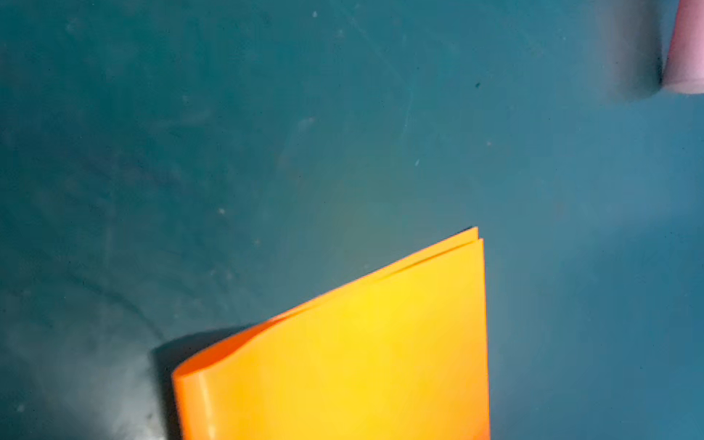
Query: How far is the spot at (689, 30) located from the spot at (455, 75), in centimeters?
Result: 16.6 cm or so.
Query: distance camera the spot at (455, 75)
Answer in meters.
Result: That's 0.130 m.
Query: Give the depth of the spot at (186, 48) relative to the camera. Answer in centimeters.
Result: Roughly 7.5 cm from the viewpoint.
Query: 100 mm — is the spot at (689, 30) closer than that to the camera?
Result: nope
